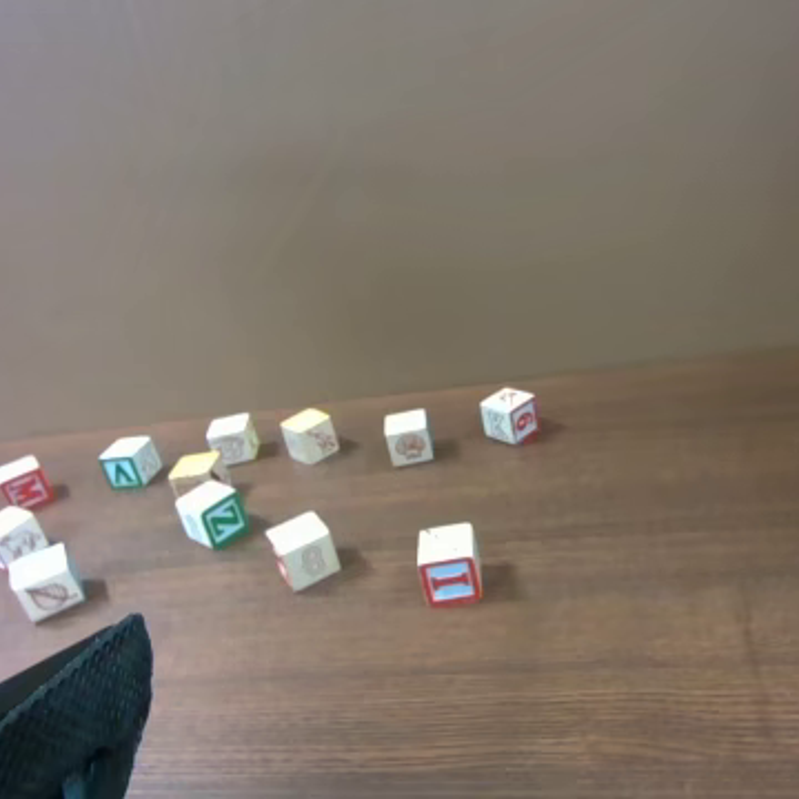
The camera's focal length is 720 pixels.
### how far left or right do the fingers have to go to be in line with the white cube at (300, 540)
A rough figure will do. Tell me briefly.
Probably 11 cm left.

### Would the hand remain short of the white cube at (300, 540) following a 39 cm forward move along its axis? Write 1 for yes and 0 for no.
0

